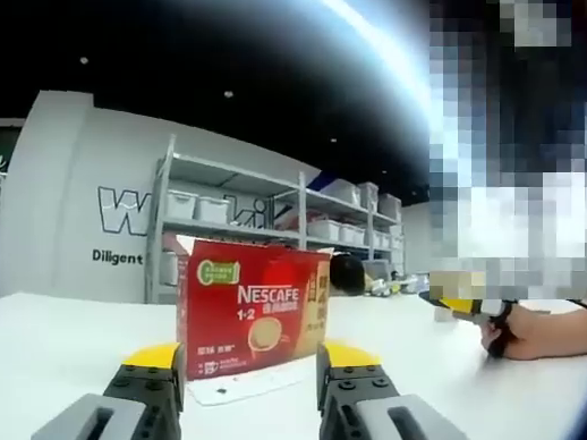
<question>depth of point (95,361)
Give it in metres. Number only.</question>
<answer>0.19</answer>
<question>Give me the depth of point (229,151). Give it in metres. Number only.</question>
<answer>2.88</answer>
<question>How far off is point (181,152) from whoever took this picture, in metres? Number only.</question>
<answer>2.45</answer>
<question>What depth would a depth sensor at the camera report for point (187,353), in metres? Number only.</question>
<answer>0.22</answer>
<question>Give me the range from the camera to point (348,257). Give it in metres. Number only.</question>
<answer>1.36</answer>
<question>Out of point (397,159) and point (309,96), which one is the farther away?</question>
<answer>point (397,159)</answer>
